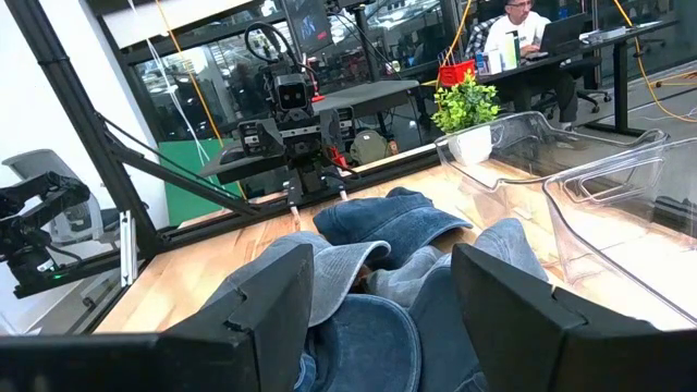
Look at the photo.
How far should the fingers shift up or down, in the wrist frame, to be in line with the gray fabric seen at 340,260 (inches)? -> You need 5.1 inches down.
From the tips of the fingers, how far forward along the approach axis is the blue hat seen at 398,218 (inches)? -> 13.1 inches.
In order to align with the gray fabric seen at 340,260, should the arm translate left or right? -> Hmm, left.
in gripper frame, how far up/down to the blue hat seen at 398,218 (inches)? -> Move 5.3 inches down.
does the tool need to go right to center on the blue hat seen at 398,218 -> Yes
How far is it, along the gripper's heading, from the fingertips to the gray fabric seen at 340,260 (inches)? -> Looks like 8.6 inches.
